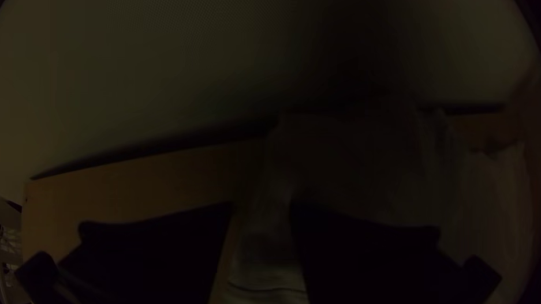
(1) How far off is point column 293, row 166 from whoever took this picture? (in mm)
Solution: Roughly 106 millimeters
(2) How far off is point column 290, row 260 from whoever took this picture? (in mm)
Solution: Roughly 86 millimeters
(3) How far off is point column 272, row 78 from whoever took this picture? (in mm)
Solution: Roughly 134 millimeters
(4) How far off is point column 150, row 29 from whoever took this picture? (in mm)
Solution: Roughly 81 millimeters
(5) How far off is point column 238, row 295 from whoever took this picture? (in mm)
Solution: Roughly 77 millimeters
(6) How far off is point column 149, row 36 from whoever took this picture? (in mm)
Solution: Roughly 84 millimeters
